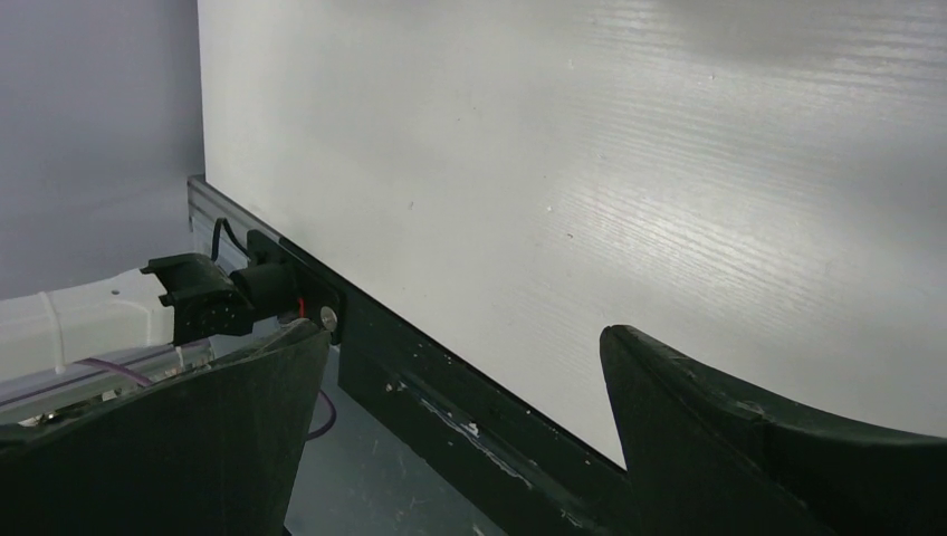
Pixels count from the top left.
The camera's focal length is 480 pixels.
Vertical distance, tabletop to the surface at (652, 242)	0.0 cm
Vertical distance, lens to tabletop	28.8 cm
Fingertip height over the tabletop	18.4 cm
